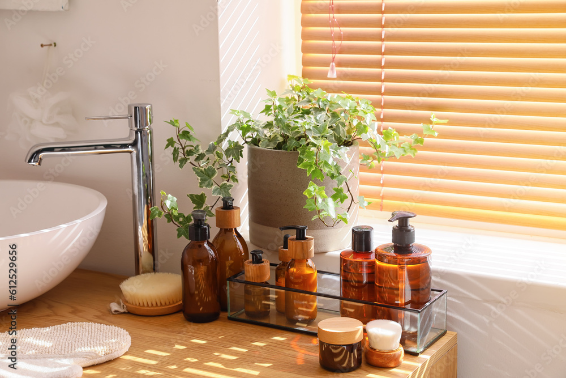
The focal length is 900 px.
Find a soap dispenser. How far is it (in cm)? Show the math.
Position in the image: (228, 246)
Edge pixels: (227, 310), (229, 196)
Span in the image = sqrt((229 - 227)^2 + (310 - 196)^2) = 114 px
Real span: about 17.3 cm
Depth = focal length * real span / span in the image = 900 * 17.3 / 114 = 136.6 cm
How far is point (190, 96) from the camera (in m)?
1.47
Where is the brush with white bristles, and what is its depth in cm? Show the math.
Position in the image: (153, 293)
Edge pixels: (123, 294), (182, 293)
Span in the image = sqrt((182 - 123)^2 + (294 - 293)^2) = 59 px
Real span: about 9.0 cm
Depth = focal length * real span / span in the image = 900 * 9.0 / 59 = 137.3 cm
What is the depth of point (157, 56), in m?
1.48
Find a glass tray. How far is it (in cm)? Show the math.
Position in the image: (330, 306)
Edge pixels: (228, 294), (444, 323)
Span in the image = sqrt((444 - 228)^2 + (323 - 294)^2) = 218 px
Real span: about 30.9 cm
Depth = focal length * real span / span in the image = 900 * 30.9 / 218 = 127.6 cm
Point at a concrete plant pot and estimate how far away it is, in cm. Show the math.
Position in the image: (290, 200)
Edge pixels: (248, 175), (350, 234)
Span in the image = sqrt((350 - 248)^2 + (234 - 175)^2) = 118 px
Real span: about 18.1 cm
Depth = focal length * real span / span in the image = 900 * 18.1 / 118 = 138.1 cm
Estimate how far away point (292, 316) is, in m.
1.31
